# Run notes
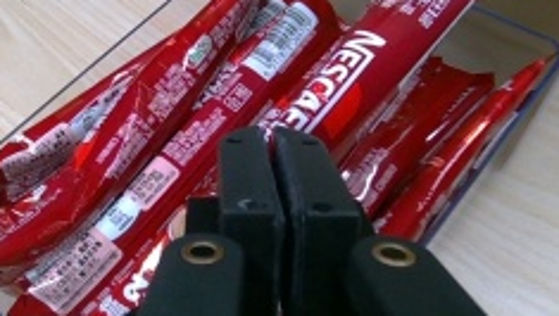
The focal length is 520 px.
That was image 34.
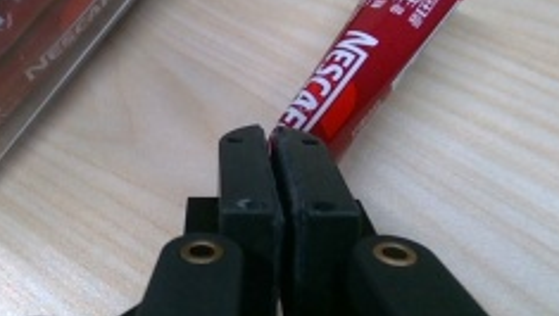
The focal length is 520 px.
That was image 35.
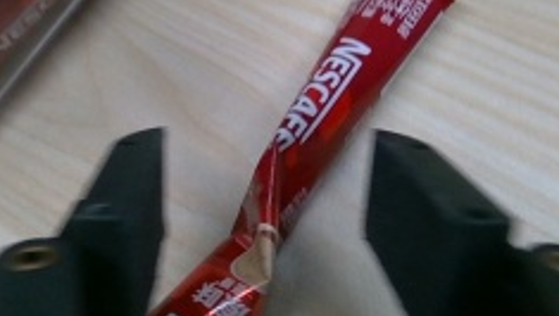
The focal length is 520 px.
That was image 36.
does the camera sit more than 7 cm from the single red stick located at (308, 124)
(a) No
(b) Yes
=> (b) Yes
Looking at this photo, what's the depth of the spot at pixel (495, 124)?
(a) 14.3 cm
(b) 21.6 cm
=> (a) 14.3 cm
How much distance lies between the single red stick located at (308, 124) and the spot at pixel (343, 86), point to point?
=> 1.4 cm
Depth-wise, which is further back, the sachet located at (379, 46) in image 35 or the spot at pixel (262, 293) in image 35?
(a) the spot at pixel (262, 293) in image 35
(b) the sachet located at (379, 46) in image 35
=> (b) the sachet located at (379, 46) in image 35
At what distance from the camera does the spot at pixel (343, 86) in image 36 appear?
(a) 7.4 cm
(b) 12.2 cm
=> (b) 12.2 cm
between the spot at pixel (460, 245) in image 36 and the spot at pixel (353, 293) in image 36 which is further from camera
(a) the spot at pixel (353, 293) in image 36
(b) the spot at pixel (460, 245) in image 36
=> (a) the spot at pixel (353, 293) in image 36
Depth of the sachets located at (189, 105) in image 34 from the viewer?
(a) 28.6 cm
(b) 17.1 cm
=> (b) 17.1 cm
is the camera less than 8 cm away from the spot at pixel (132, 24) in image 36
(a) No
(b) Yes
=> (a) No
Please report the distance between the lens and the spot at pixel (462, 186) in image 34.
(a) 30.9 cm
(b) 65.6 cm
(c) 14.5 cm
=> (c) 14.5 cm
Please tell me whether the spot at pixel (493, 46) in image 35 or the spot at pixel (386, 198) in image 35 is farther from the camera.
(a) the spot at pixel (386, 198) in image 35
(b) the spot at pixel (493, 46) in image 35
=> (b) the spot at pixel (493, 46) in image 35
